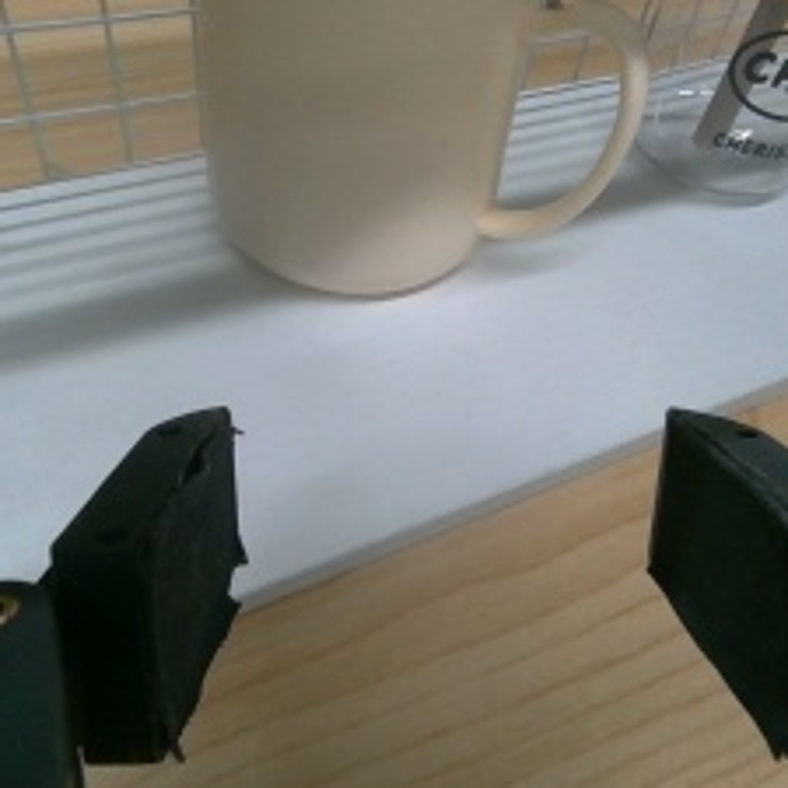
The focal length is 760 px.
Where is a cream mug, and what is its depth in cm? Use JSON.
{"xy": [358, 89], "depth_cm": 16.6}
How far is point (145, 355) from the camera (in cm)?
19.7
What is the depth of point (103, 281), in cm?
21.2
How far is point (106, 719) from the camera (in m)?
0.072
